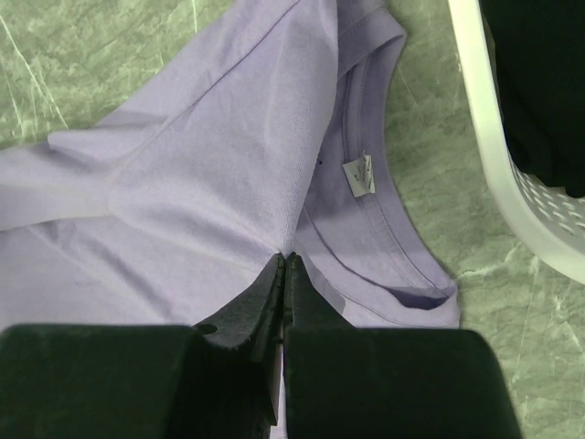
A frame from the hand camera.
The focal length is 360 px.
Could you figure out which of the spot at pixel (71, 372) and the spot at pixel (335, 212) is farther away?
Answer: spot at pixel (335, 212)
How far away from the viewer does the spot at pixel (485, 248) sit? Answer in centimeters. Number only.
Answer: 23.8
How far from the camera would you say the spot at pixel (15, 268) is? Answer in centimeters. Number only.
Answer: 39.7
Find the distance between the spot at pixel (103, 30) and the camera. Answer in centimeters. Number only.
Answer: 27.6
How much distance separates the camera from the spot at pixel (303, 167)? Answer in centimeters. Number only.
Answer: 18.8
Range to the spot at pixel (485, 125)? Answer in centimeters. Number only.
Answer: 14.0
